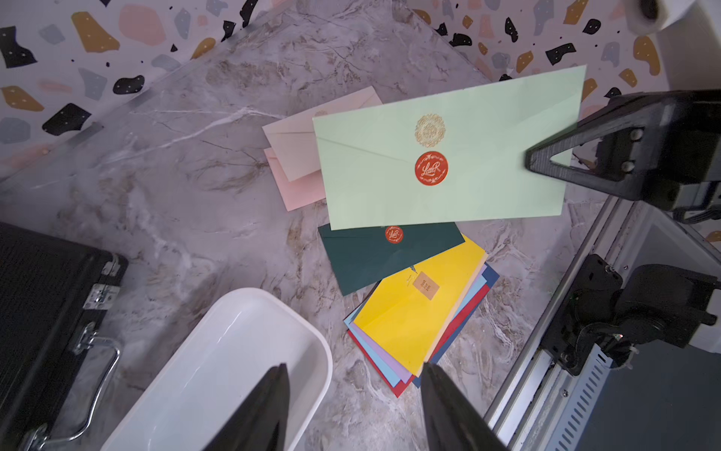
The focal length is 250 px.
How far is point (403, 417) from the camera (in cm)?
35.8
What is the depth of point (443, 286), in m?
0.404
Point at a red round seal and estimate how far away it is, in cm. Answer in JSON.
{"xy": [431, 168], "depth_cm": 23.0}
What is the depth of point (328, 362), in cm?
29.9
